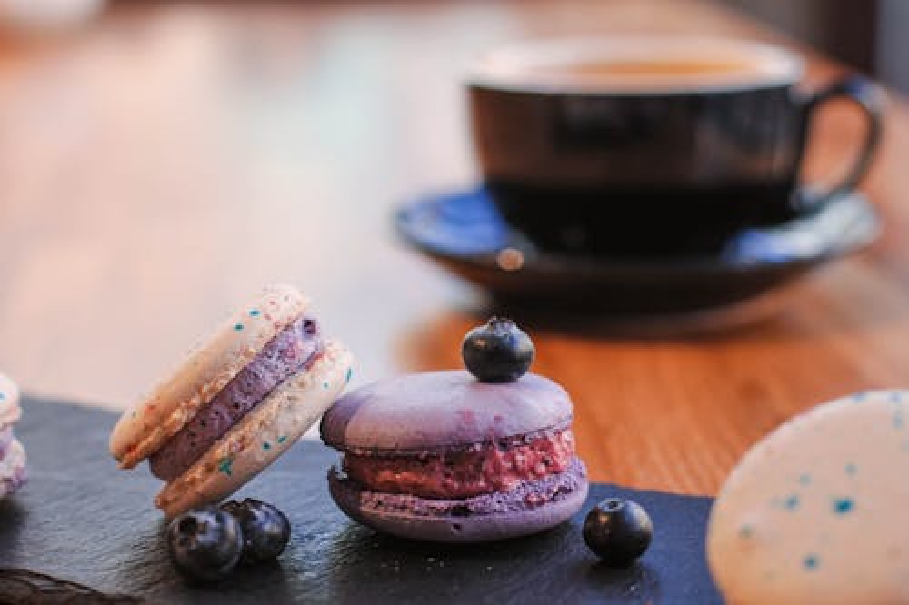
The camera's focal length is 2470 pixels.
<question>Depth of the purple macaron at (455,456) from the viewer, in cm? Just the number.</question>
<answer>47.3</answer>
<question>Out of the purple macaron at (455,456) and the black coffee cup at (649,138), which has the greater longest dimension?</question>
<answer>black coffee cup</answer>
<question>depth of the macaron shell at (457,522)
Measure in cm. Just the number.</question>
<answer>46.7</answer>
<question>Depth of the blueberry at (204,544) from the viewer, in cm? Just the number.</question>
<answer>45.3</answer>
<question>Can I get the width of the blueberry at (204,544), in cm? Just the number.</question>
<answer>1.4</answer>
